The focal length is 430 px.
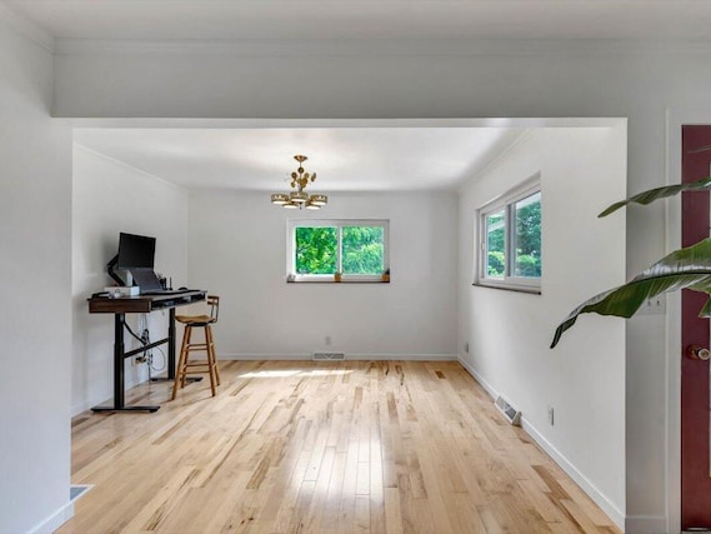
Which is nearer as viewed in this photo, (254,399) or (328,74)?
(328,74)

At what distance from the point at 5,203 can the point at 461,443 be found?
120 inches

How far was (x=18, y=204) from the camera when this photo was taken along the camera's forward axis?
183cm

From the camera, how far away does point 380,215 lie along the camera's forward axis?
5.96 meters

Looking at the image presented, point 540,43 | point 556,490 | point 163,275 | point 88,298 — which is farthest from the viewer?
point 163,275

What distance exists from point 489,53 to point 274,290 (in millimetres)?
4437

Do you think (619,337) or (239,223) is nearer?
(619,337)

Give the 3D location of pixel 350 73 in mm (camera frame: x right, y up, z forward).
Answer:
(-25, 928, 2059)

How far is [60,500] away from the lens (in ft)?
6.93

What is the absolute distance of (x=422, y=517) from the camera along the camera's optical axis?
220cm

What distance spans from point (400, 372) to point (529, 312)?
228cm

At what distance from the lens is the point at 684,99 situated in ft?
6.86

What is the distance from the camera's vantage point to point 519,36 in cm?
200

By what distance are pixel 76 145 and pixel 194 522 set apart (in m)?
3.18

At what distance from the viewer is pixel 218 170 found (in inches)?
179

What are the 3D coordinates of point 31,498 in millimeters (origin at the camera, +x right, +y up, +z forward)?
(-1468, -1048, 1920)

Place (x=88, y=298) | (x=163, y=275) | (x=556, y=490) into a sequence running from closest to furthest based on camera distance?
(x=556, y=490) → (x=88, y=298) → (x=163, y=275)

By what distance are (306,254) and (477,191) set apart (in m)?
2.47

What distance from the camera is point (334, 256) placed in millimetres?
6042

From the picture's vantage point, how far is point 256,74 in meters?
2.06

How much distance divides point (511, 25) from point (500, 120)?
15.8 inches

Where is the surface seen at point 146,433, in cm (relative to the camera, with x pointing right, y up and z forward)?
(-163, -130, 332)

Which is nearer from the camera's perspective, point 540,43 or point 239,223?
point 540,43
